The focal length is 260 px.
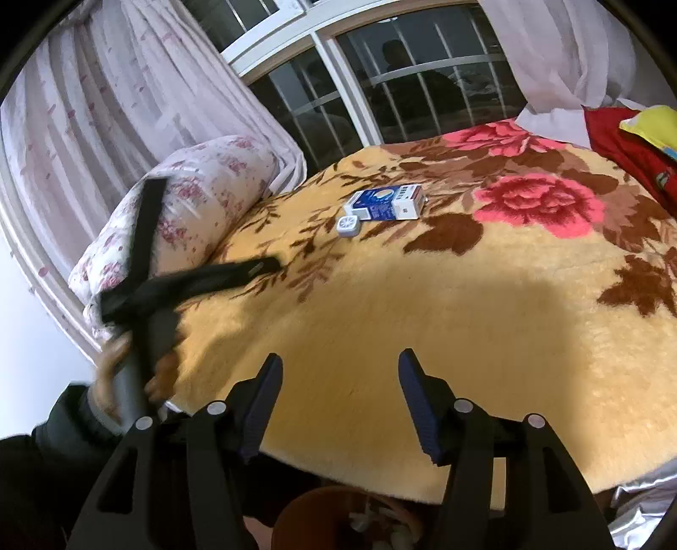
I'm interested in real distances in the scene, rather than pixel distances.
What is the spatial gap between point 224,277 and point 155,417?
0.140 m

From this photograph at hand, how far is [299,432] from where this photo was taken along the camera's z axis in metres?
0.169

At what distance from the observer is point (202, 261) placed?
1.817 feet

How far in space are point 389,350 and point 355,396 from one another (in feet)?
0.140

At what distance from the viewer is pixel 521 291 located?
17.9cm

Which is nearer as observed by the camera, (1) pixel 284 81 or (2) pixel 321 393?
(2) pixel 321 393

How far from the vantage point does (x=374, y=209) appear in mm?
364

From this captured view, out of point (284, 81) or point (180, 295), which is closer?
point (180, 295)

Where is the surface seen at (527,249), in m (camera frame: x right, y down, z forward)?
(0.202, -0.048, 0.226)

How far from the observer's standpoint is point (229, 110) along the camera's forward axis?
1.934 ft

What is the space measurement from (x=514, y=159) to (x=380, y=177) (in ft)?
0.944

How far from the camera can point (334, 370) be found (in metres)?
0.188

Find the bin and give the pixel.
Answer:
(339,521)

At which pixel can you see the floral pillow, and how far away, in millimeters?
(191, 203), 479 millimeters

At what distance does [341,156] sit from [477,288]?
759 millimetres

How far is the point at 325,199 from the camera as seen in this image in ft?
1.778

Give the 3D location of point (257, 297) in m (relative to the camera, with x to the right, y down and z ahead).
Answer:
(-0.116, 0.006, 0.348)

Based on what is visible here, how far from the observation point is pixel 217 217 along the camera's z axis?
547 millimetres

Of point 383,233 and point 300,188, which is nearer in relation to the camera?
point 383,233
